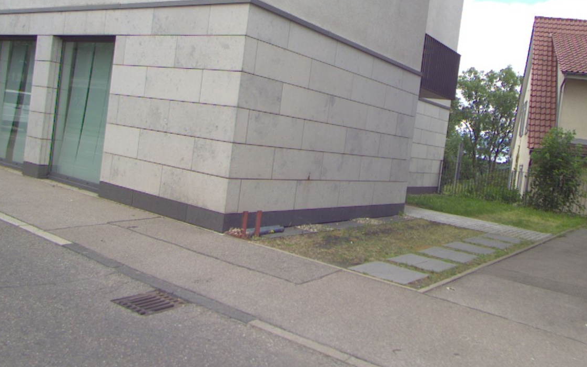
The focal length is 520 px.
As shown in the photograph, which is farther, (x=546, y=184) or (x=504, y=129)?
(x=504, y=129)

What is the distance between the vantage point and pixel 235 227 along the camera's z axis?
776 centimetres

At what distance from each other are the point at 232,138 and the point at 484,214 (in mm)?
9339

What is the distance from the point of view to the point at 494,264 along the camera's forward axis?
742 centimetres

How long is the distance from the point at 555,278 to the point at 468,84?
196ft

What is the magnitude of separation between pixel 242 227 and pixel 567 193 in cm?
1463

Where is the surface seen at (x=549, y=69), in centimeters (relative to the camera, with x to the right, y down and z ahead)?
(1192, -511, 2295)

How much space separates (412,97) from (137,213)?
6.66m

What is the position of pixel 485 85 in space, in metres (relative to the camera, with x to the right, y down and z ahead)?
(24.91, -12.15, 64.71)

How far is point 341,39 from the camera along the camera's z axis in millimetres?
9241

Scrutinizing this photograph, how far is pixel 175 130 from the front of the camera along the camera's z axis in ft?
27.4

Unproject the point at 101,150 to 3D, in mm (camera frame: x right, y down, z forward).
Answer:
(-3624, -623, 10238)

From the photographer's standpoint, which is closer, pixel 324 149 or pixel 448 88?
pixel 324 149

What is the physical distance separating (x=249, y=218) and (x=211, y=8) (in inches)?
123

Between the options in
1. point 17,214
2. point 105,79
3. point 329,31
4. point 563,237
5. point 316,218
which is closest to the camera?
point 17,214

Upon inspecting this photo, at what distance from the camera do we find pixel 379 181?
440 inches

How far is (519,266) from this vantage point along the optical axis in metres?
7.50

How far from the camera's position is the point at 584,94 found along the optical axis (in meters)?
20.1

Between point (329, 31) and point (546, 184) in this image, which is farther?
point (546, 184)

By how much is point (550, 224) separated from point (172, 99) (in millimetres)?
10653

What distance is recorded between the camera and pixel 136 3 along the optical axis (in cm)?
892

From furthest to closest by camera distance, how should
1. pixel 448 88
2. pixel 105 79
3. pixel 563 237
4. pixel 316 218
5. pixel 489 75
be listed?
pixel 489 75 → pixel 448 88 → pixel 563 237 → pixel 105 79 → pixel 316 218

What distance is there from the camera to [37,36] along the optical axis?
35.9ft
